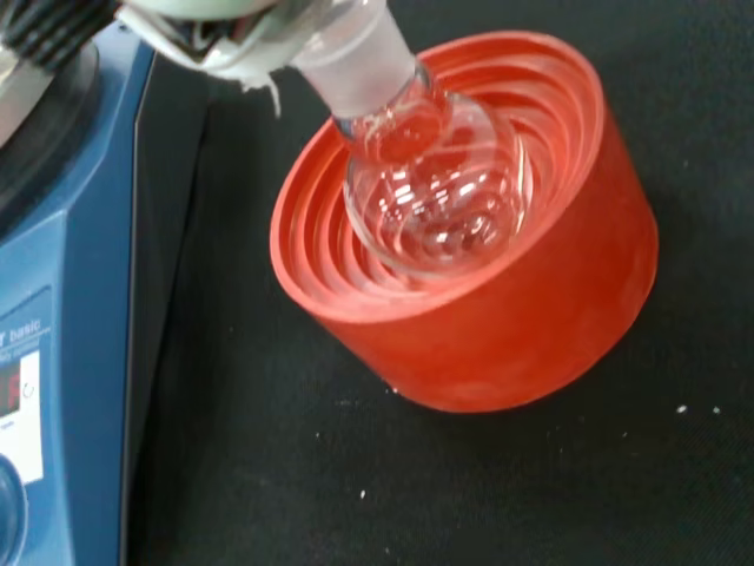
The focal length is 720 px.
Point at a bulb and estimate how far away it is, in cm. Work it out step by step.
Location: (438, 183)
Edge pixels: (347, 209), (457, 95)
Apparent span = √((457 - 347)² + (209 - 95)²) = 158 px
Actual span ≈ 4.0 cm
Depth = focal length × actual span / apparent span = 720 × 4.0 / 158 = 18.2 cm
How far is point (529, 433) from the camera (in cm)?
18.0
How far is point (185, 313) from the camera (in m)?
0.280
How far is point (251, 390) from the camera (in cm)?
23.8
